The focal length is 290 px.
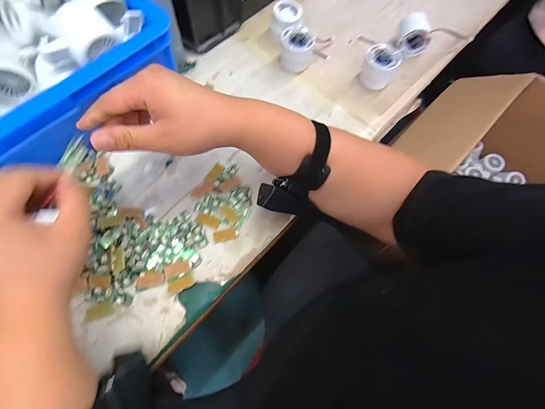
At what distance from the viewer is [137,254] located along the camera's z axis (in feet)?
1.164

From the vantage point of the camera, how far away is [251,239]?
384 mm

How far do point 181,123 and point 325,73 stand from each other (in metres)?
0.330

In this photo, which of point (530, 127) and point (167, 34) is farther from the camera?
point (530, 127)

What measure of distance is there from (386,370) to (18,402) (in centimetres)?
29.9

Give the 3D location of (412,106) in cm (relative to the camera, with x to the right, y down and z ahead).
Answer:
(25.8, -18.1, 53.4)

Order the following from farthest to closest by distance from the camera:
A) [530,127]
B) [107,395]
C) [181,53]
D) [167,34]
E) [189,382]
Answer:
[189,382], [530,127], [181,53], [167,34], [107,395]

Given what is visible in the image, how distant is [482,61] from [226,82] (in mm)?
985

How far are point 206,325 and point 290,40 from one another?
2.948ft

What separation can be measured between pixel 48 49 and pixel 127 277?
261 mm

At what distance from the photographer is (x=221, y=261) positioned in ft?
1.216

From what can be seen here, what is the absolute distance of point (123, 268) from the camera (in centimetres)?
35.1

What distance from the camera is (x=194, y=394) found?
0.924 m

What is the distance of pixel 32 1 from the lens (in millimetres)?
314

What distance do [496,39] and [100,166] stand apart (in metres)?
1.175

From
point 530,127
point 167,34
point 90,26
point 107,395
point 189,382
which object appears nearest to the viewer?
point 107,395

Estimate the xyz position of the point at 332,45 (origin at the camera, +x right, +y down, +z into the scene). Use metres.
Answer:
(0.109, -0.286, 0.523)

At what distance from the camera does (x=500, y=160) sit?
86.6 cm

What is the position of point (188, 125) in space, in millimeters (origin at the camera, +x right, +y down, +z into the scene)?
(-78, -73, 269)

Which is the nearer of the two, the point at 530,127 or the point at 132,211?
the point at 132,211

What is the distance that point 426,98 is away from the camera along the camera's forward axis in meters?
1.217

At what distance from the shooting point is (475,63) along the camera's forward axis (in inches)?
40.07

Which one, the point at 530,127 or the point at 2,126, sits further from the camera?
the point at 530,127
